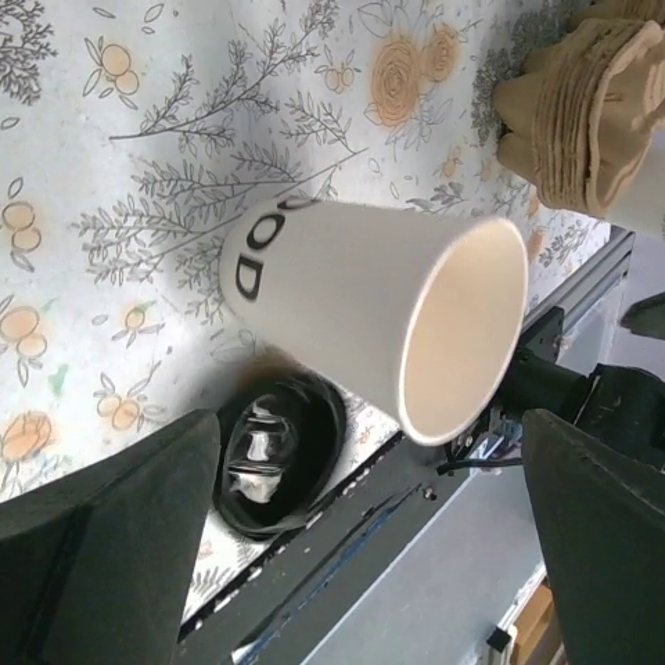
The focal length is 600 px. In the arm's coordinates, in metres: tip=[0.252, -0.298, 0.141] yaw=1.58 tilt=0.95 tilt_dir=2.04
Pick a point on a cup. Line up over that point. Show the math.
Cup: pixel (380, 290)
Where the gripper would land: (100, 283)
Offset right in the picture ≈ 0.045 m
Offset up in the picture ≈ 0.009 m
Picture right, in the arm's axes = (cos(yaw), sin(yaw)) = (cos(1.58), sin(1.58)) = (-0.009, 1.000)
Picture up, in the arm's axes = (-sin(yaw), cos(yaw)) = (-1.000, -0.009)
Move = offset right × picture right + offset up × picture up = 0.045 × (-0.009, 1.000) + 0.009 × (-1.000, -0.009) = (-0.009, 0.045) m
Target = tip + move = (0.252, -0.298) + (-0.009, 0.045) = (0.243, -0.253) m
Length of the move = √((-0.009)² + 0.045²) = 0.046 m
Lined up before moving (within 0.02 m)? 0.046 ≥ 0.02, so no
